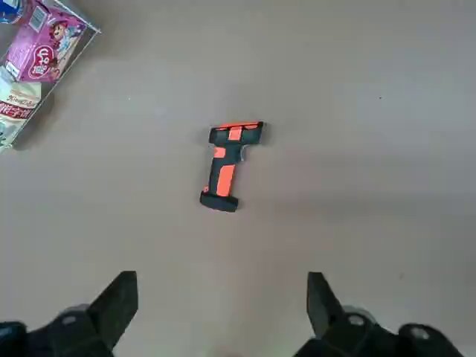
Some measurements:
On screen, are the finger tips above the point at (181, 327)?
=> Yes.
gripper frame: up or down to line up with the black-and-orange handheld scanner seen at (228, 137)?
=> Up.
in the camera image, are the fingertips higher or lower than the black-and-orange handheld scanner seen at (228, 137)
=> Lower.
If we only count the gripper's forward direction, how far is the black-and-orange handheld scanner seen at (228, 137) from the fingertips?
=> About 0.413 metres.
